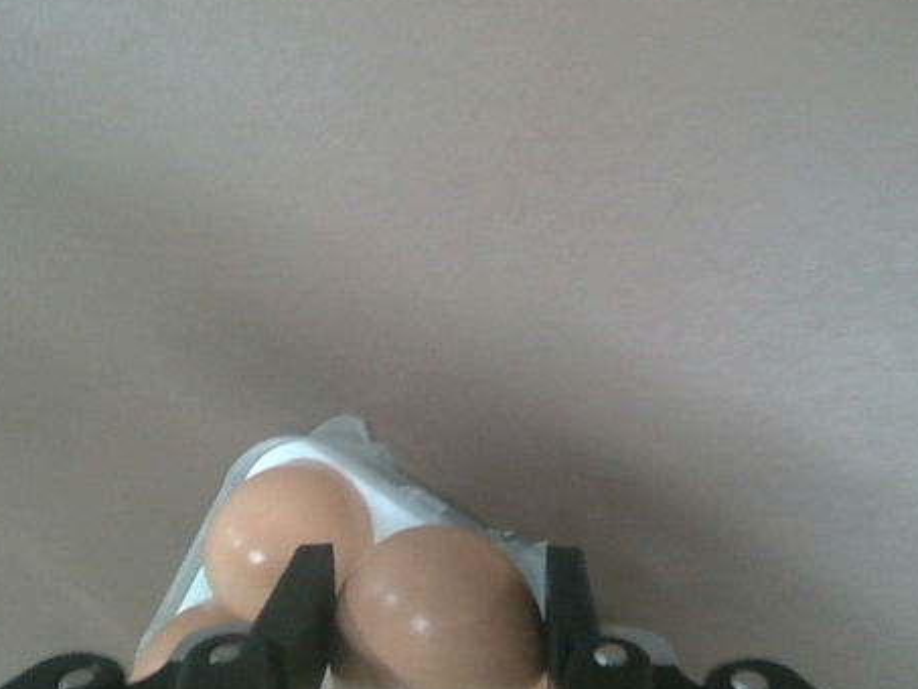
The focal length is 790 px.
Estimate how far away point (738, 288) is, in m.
0.227
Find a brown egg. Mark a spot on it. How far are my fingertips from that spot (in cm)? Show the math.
Where the fingertips would meet: at (443, 598), depth ≈ 16.4 cm
Brown egg: at (294, 503), depth ≈ 20.6 cm
Forward = object depth - fingertip depth = 20.6 - 16.4 = 4.2 cm
Right of the fingertips ≈ -4.2 cm
Down from the fingertips ≈ -1.0 cm
Distance = sqrt(forward^2 + right^2 + down^2) = sqrt(4.2^2 + (-4.2)^2 + (-1.0)^2) = 6.0 cm
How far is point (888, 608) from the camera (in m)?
0.206
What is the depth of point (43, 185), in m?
0.311
